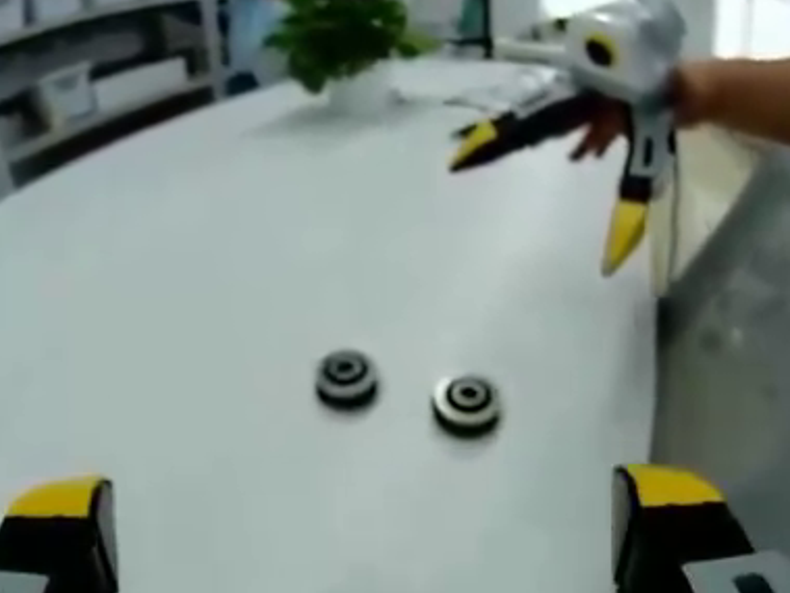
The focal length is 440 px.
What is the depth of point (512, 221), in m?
0.482
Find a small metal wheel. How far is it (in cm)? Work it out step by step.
Location: (348, 377)
Edge pixels: (317, 380), (377, 380)
Size in the image = 377 − 317 = 60 px
True size ≈ 3.9 cm
Distance from the camera = focal length × true size ÷ size in the image = 440 × 3.9 ÷ 60 = 28.6 cm
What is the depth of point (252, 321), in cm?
36.6
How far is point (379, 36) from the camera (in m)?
0.802
